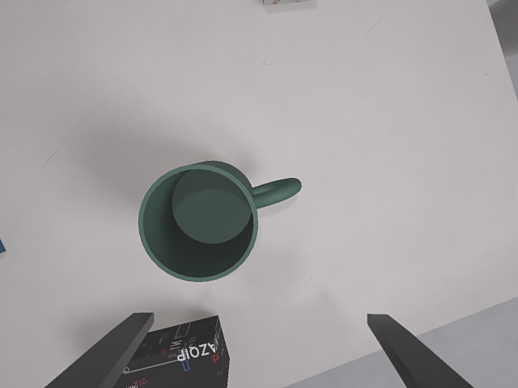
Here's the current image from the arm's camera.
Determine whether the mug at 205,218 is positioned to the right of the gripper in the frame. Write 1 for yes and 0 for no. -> 0
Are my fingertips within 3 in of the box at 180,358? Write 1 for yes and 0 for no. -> 0
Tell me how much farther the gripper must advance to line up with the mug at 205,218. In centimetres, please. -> Still 21.1 cm.
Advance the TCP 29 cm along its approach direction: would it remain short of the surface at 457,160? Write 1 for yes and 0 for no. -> 0
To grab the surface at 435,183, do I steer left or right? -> Right for the surface at 435,183.
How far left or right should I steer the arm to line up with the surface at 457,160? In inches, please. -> Approximately 6.9 in right.
